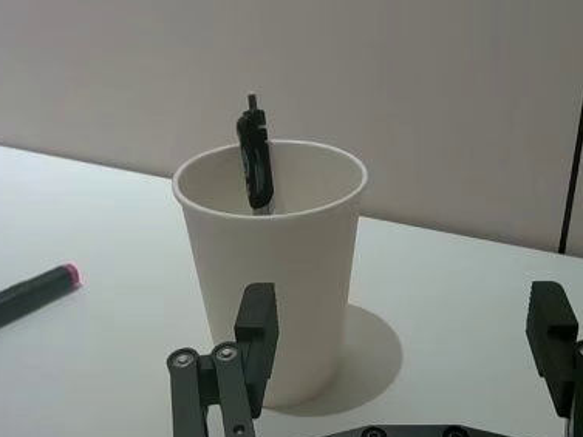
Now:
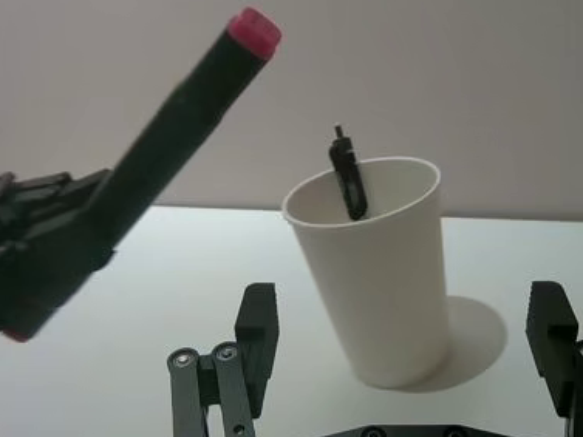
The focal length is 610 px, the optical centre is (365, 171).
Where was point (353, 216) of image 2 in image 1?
[254, 205]
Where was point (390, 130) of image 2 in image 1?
[298, 109]
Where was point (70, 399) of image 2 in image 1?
out of view
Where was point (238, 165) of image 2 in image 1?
[115, 120]
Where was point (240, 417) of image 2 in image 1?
on the gripper
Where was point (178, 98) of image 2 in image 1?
moved
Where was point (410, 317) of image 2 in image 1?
[307, 330]
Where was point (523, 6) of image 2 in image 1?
[468, 3]
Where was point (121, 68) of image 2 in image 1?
out of view
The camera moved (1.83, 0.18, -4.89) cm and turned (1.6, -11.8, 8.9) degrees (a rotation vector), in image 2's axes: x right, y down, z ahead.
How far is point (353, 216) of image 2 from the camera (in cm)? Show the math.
Same point in image 1: (254, 205)
Lens distortion: small
Corrected for the turn = (254, 205) rotated by (-1.6, 11.8, -8.9) degrees = (388, 228)
Disparity in x = 388 - 353 = 35 px
Pixels from centre = 388 - 365 = 23 px
Depth = (focal length · move right - pixels from centre · move ahead) / disparity = (610 · 1.83 - 23 · (-4.89)) / 35 = (1116.3 - (-112.47)) / 35 = 1228.77 / 35 = 35.1 cm
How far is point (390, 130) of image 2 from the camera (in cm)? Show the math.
Same point in image 1: (298, 109)
Lens distortion: small
Corrected for the turn = (298, 109) rotated by (-1.6, 11.8, -8.9) degrees = (416, 128)
Disparity in x = 416 - 390 = 26 px
Pixels from centre = 416 - 365 = 51 px
Depth = (focal length · move right - pixels from centre · move ahead) / disparity = (610 · 1.83 - 51 · (-4.89)) / 26 = (1116.3 - (-249.39)) / 26 = 1365.69 / 26 = 52.5 cm
